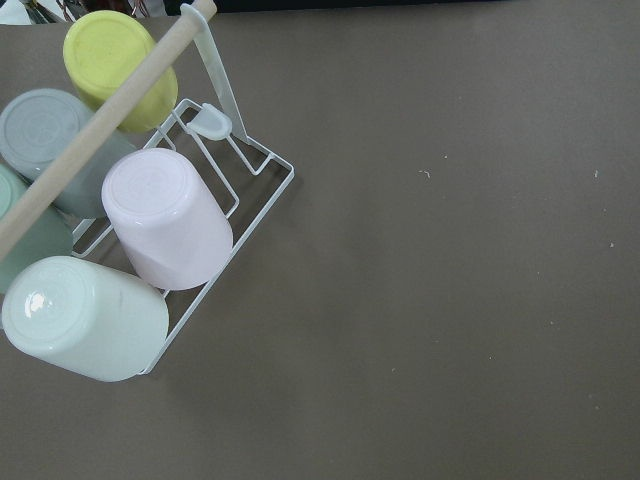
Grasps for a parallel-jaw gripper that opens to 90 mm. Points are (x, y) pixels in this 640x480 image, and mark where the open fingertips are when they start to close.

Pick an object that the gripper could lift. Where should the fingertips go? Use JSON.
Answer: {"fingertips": [[202, 168], [238, 119]]}

